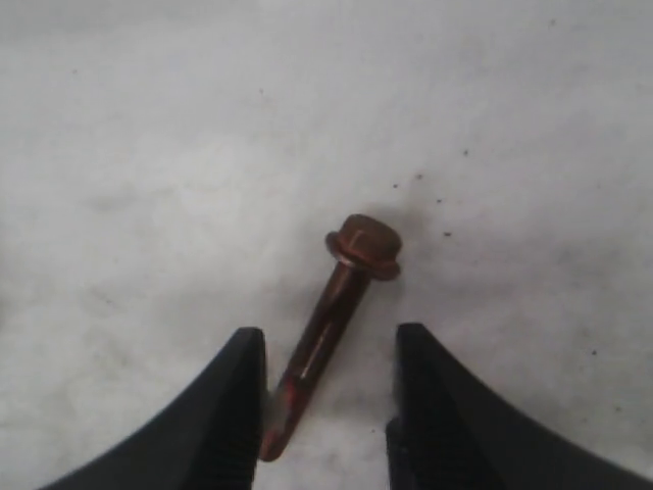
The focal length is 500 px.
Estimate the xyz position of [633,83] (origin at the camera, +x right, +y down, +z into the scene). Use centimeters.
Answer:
(7.4, -3.4, 12.3)

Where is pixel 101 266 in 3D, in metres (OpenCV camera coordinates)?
(-0.065, 0.013, 0.146)

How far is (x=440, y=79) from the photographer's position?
127 millimetres

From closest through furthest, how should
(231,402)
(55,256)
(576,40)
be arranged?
(231,402)
(576,40)
(55,256)

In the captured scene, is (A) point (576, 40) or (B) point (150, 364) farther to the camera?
(B) point (150, 364)

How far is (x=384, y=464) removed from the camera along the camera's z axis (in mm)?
150

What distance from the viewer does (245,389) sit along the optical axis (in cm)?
9.5

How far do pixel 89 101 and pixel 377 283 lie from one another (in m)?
0.09

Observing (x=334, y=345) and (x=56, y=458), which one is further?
(x=56, y=458)

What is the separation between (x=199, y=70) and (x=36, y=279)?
7.8 centimetres

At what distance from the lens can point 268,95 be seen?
0.431 feet

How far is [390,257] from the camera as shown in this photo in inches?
5.02

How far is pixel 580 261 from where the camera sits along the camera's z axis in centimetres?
13.3

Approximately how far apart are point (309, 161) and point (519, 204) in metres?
0.06

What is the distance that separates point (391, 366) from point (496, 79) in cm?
8.2

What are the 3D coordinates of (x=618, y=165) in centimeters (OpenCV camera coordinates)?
(7.3, -1.4, 12.7)

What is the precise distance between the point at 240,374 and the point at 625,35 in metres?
0.12

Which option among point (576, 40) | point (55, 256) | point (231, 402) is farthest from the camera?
point (55, 256)

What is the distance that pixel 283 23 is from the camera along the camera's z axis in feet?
0.42

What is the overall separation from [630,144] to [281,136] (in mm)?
88

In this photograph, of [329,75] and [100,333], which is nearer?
[329,75]

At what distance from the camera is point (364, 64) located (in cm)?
12.8

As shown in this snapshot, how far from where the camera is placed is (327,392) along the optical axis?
14.7 centimetres
